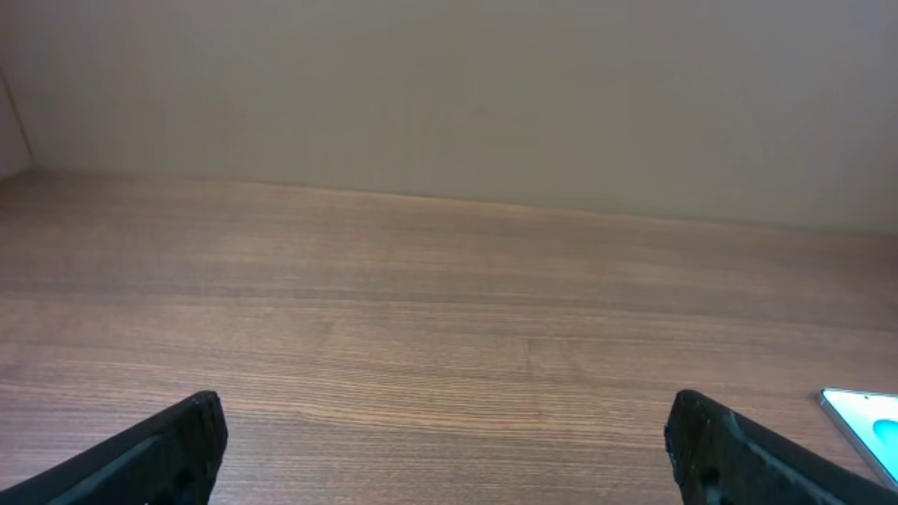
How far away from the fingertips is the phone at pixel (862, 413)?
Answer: 15.6 in
